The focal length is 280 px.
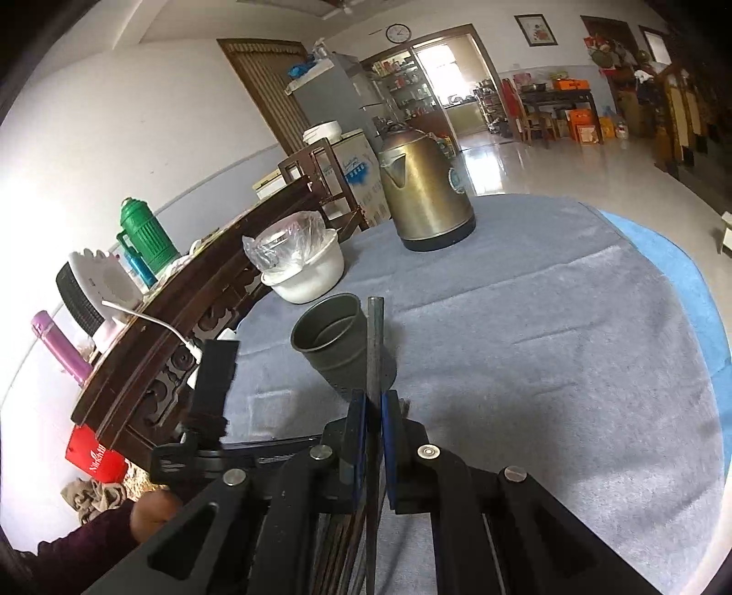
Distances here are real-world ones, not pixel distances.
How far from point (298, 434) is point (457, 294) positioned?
279mm

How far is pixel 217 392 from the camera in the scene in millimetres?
155

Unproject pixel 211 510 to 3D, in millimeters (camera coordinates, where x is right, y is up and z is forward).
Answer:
(-40, -47, 50)

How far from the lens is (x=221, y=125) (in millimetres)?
1553

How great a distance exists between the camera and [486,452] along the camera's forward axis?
210mm

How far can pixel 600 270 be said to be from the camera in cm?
27.4

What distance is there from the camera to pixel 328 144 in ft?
4.499

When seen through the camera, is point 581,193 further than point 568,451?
Yes

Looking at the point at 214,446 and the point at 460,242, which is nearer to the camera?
the point at 214,446

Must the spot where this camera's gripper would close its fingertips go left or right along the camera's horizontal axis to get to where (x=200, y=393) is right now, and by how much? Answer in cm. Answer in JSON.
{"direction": "left", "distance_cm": 10.8}

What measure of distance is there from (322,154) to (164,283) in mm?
1322

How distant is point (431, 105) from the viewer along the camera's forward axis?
3.268 metres

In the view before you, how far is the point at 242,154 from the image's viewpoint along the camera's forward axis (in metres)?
1.753

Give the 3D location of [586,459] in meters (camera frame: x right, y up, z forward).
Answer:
(0.174, -0.110, 0.156)

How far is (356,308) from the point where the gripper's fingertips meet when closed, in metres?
0.167

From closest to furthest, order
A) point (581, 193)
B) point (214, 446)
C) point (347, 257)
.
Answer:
point (214, 446) < point (347, 257) < point (581, 193)

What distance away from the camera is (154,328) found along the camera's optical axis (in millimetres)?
468

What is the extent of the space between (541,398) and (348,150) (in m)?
2.245

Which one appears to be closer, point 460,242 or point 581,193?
point 460,242

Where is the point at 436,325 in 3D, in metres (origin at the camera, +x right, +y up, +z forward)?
(0.084, -0.004, 0.352)

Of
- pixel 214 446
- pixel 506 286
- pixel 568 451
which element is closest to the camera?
pixel 214 446

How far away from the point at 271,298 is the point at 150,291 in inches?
15.28

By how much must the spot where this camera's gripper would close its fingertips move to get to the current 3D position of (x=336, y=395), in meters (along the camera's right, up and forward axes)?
(-0.044, -0.054, 0.211)

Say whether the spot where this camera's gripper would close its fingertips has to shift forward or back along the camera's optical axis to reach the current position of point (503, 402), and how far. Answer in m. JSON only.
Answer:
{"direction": "forward", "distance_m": 0.107}

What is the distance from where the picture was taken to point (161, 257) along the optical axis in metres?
0.752

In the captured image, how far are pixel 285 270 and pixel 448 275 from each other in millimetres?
288

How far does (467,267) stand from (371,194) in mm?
2013
